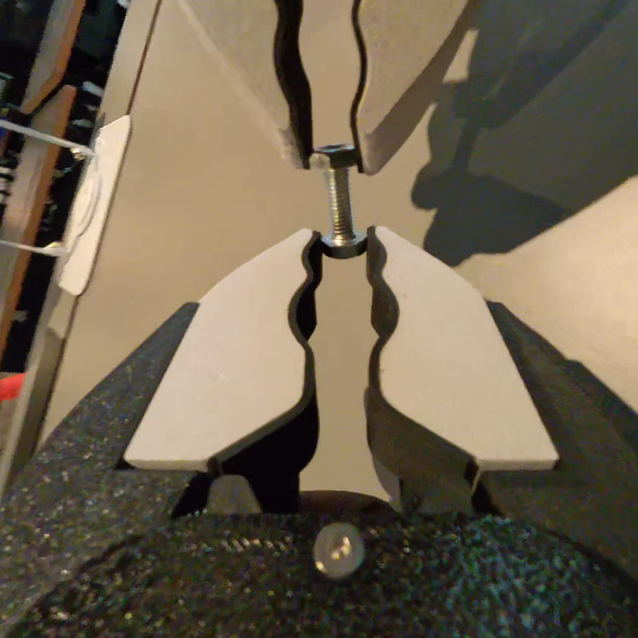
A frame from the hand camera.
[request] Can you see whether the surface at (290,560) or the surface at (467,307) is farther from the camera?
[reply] The surface at (467,307).
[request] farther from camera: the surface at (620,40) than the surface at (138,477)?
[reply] Yes.
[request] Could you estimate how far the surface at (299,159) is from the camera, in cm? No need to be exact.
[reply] 11 centimetres.
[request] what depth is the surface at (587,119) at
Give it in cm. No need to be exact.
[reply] 12 centimetres.
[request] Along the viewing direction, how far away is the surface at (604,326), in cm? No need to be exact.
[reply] 11 centimetres.
